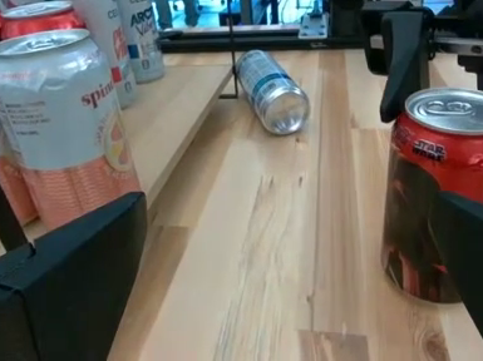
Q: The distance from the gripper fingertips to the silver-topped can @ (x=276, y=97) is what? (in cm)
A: ~35.2 cm
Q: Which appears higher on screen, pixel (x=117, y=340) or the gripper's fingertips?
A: the gripper's fingertips
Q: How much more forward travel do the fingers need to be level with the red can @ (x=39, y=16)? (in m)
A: ~0.213 m
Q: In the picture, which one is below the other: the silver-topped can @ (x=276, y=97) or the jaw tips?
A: the jaw tips
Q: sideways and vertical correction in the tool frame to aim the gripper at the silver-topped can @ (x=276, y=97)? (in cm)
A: 1.8 cm to the right; 5.4 cm down
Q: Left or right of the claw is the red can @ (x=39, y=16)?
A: left
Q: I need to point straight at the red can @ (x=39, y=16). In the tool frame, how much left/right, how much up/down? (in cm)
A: 16.6 cm to the left; 4.0 cm up
